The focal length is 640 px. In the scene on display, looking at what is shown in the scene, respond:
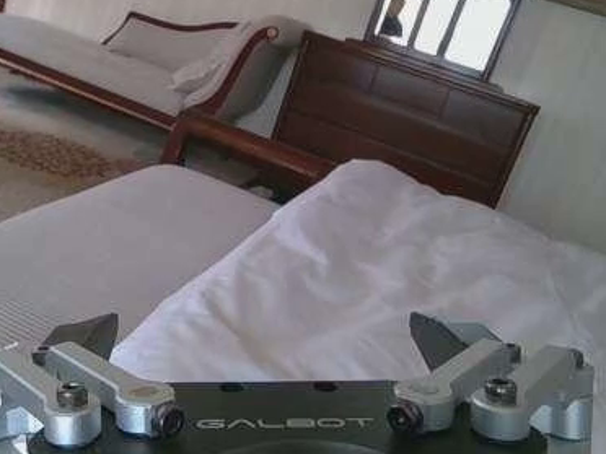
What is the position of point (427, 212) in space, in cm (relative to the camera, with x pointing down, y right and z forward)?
(-3.4, 26.7, 143.4)

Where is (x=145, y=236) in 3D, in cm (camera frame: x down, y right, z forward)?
(2.0, -31.1, 124.9)

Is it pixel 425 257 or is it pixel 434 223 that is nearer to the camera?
pixel 425 257

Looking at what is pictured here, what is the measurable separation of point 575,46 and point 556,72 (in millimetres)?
155

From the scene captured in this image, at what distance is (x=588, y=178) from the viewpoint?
3.51m

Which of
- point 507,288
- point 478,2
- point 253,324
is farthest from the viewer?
point 478,2

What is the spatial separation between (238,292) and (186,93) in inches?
102.35

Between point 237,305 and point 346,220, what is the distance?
50.3 cm

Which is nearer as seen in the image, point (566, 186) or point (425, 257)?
point (425, 257)

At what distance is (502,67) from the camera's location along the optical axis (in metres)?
3.46

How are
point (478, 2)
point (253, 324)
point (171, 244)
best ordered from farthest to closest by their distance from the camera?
point (478, 2)
point (171, 244)
point (253, 324)

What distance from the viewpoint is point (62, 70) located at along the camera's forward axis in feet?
10.44

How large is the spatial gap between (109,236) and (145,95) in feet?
6.87

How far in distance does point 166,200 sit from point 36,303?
0.61 meters

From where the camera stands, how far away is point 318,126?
3264 mm

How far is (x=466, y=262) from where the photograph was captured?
1.18 metres

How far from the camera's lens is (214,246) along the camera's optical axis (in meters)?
1.32

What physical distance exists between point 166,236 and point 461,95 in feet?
7.14

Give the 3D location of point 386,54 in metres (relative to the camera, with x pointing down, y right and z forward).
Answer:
(-0.858, 0.412, 3.190)

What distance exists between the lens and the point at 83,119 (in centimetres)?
342.8

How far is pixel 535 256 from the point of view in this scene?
138.7 centimetres

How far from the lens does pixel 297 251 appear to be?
91.7cm

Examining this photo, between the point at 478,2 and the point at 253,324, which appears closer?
the point at 253,324
